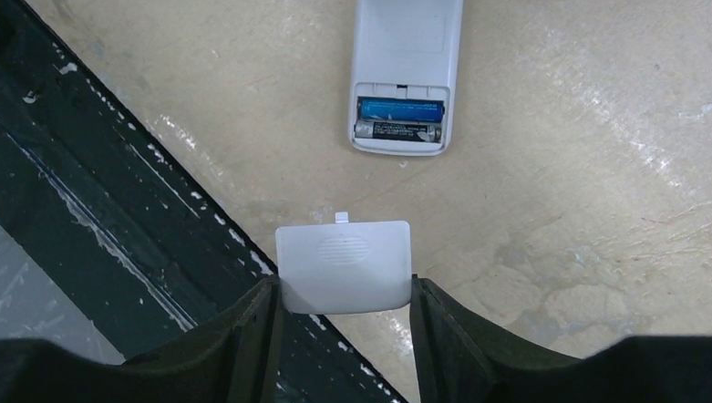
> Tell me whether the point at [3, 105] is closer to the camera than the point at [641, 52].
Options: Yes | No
No
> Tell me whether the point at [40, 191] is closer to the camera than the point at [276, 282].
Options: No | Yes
No
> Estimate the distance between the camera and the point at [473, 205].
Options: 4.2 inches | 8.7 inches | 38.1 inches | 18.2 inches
8.7 inches
